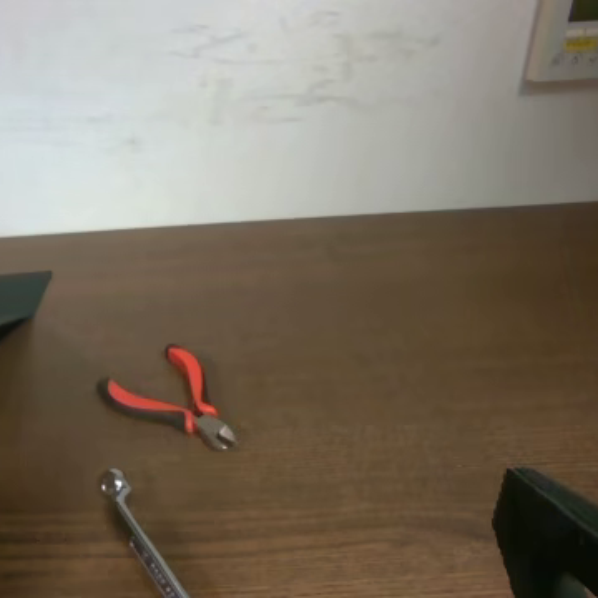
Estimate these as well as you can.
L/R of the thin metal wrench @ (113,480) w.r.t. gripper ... left
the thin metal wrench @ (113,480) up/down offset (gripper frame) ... down by 6.0 in
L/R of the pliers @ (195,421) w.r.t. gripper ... left
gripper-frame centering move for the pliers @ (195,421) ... left by 1.1 in and down by 5.6 in
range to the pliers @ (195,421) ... 13.4 in
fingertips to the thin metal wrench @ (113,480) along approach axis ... 6.4 in
